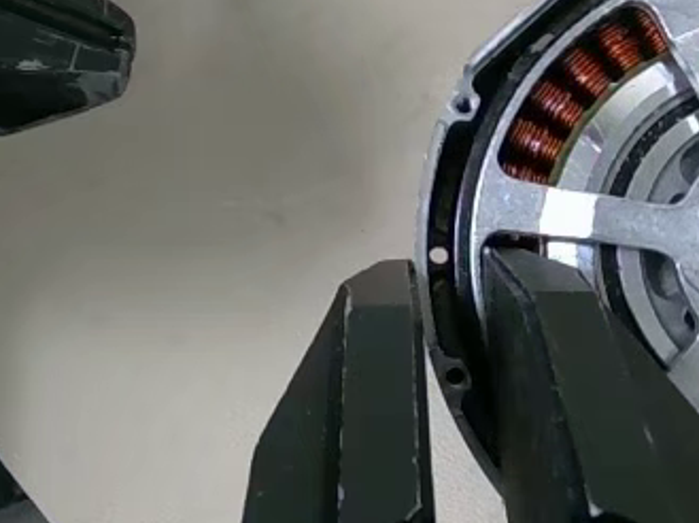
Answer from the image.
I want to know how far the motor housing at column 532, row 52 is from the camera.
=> The depth is 95 millimeters.
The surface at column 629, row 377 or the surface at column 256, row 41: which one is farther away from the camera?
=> The more distant is the surface at column 256, row 41.
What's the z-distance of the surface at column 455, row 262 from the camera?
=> 98 millimeters.
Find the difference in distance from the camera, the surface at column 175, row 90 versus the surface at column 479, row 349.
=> Looks like 57 millimeters.
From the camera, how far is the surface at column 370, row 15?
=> Approximately 148 millimeters.
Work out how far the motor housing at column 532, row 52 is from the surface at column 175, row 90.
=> 80 millimeters
